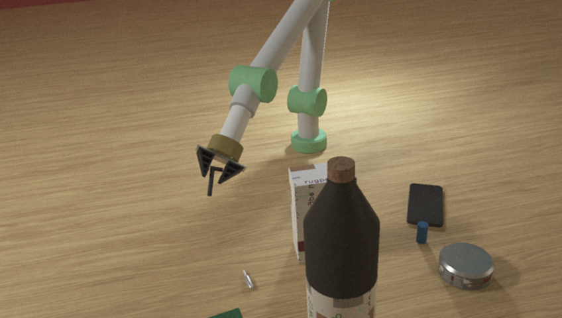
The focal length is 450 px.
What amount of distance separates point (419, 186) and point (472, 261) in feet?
0.877

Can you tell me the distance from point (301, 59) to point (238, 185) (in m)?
0.338

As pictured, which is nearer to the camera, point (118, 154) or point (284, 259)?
point (284, 259)

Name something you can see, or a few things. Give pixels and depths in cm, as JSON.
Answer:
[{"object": "can", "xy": [466, 266], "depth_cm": 71.6}, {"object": "bottle", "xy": [341, 247], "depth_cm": 48.0}, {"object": "cylinder", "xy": [421, 232], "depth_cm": 80.9}, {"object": "hex key", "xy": [211, 179], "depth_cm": 83.1}]

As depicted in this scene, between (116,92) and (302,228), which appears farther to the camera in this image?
(116,92)

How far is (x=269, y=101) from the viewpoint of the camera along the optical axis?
3.060ft

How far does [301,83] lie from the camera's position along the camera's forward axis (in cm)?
109.4

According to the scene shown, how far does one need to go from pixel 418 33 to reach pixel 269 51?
1.369 metres

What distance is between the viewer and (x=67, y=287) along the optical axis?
784 millimetres

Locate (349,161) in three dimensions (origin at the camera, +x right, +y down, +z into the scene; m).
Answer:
(0.073, 0.002, 0.482)

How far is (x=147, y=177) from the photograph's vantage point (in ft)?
3.596

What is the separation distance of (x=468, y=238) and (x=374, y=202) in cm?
19.7

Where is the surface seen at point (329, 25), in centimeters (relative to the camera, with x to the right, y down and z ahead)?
(25.0, -69.4, 233.7)

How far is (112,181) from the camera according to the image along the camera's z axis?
3.587 ft

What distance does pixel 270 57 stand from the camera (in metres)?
0.936

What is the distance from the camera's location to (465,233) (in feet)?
2.752

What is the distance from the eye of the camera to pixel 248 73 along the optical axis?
907 millimetres
